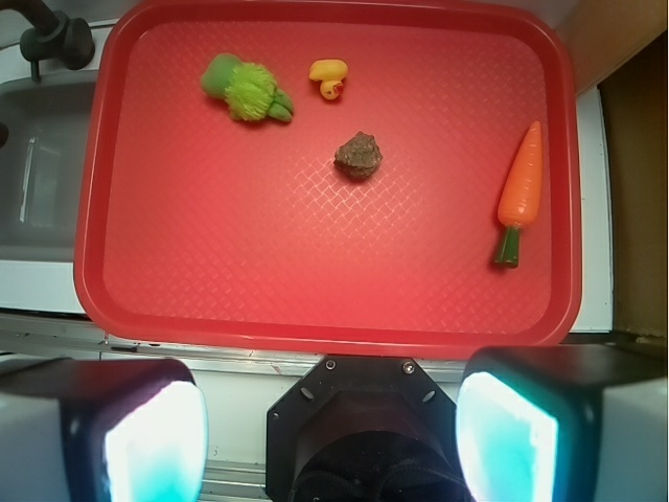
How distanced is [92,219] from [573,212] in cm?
39.5

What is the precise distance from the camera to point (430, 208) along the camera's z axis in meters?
0.28

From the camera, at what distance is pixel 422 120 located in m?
0.29

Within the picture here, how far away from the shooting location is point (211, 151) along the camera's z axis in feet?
0.96

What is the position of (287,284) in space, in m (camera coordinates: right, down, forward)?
(-0.024, 0.024, 0.283)

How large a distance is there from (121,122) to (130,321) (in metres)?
0.17

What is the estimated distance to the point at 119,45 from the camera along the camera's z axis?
296 mm

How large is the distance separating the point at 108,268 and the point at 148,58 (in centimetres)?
19.3

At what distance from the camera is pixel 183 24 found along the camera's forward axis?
11.87 inches

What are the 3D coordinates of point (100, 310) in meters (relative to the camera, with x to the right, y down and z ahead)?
(-0.179, 0.045, 0.277)

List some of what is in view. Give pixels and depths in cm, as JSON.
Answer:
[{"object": "grey faucet", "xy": [47, 36], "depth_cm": 31.2}, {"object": "orange toy carrot", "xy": [520, 190], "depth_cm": 26.1}, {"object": "red tray", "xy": [315, 272], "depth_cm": 28.3}, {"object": "green animal", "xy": [246, 88], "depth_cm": 27.2}, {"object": "grey sink", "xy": [42, 178], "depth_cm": 33.1}, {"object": "brown-grey rock", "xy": [358, 156], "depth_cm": 26.8}]

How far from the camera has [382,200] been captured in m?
0.29

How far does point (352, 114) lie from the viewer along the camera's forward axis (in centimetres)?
29.0

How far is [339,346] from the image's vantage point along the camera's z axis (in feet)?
0.86

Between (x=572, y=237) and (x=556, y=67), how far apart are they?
0.15 metres
